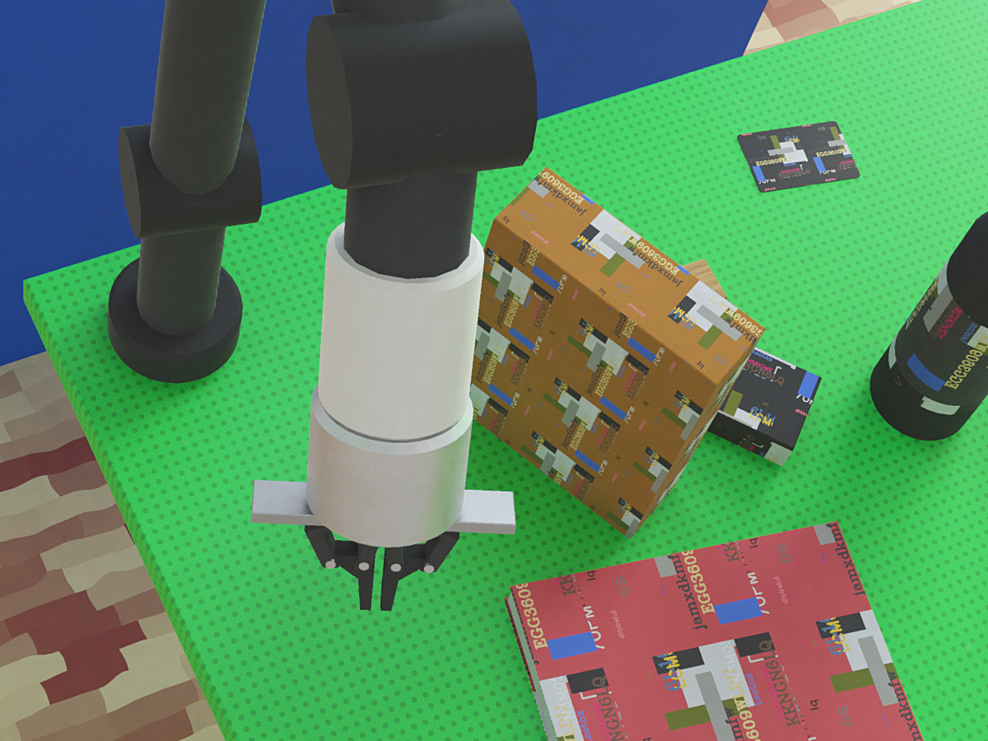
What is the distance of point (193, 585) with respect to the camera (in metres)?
1.327

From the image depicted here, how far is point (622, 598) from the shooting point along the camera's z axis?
1.356 meters

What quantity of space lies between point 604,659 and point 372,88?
0.641m

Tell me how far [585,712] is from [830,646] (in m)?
0.175

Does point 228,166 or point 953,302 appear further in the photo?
point 953,302

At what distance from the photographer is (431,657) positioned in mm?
1333

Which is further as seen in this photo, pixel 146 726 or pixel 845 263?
pixel 146 726

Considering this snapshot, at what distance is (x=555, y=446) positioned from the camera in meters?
1.381

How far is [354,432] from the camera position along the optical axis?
874mm

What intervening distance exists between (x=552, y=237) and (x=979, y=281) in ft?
0.947

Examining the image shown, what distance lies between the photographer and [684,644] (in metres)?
1.348

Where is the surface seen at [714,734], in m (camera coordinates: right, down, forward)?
(0.140, 0.231, 1.320)

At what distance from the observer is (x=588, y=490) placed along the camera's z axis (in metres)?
1.392

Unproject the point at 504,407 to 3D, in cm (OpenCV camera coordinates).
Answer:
(0.7, 2.4, 138.8)

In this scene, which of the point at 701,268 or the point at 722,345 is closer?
the point at 722,345

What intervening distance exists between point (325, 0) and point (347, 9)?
1063 millimetres

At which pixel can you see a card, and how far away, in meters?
[798, 156], 1.591 meters

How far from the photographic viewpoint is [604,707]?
1.315 m
